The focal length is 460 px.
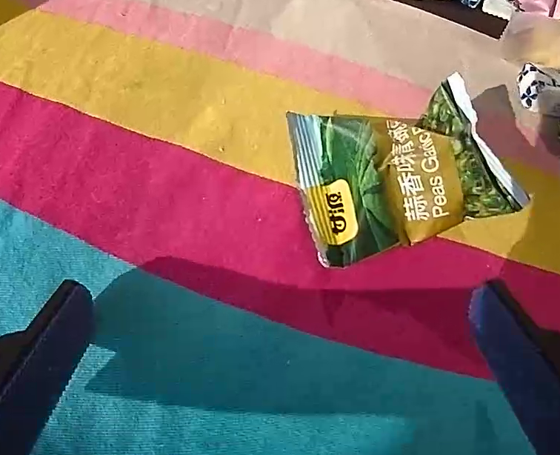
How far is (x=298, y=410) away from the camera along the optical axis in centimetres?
11.2

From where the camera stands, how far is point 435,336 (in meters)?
0.13

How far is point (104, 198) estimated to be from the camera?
0.13m

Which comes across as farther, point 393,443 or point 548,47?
point 548,47

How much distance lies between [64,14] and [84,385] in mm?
157

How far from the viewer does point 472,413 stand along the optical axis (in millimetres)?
116

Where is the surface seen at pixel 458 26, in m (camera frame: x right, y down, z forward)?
(0.092, -0.100, 0.203)

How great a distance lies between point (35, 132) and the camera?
141 mm

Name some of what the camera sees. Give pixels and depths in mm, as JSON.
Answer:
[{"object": "green pea packet", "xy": [375, 183], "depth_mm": 128}]

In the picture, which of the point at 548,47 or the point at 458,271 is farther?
the point at 548,47

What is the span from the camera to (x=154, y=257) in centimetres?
12.7

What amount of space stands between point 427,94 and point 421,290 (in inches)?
3.37

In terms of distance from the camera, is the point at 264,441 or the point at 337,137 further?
the point at 337,137

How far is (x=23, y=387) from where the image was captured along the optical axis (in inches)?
2.93

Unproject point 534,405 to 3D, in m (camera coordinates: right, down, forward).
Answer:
(0.051, 0.038, 0.078)

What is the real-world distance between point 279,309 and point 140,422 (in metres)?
0.05

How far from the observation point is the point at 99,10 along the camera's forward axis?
0.575 ft

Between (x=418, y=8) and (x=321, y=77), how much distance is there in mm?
83
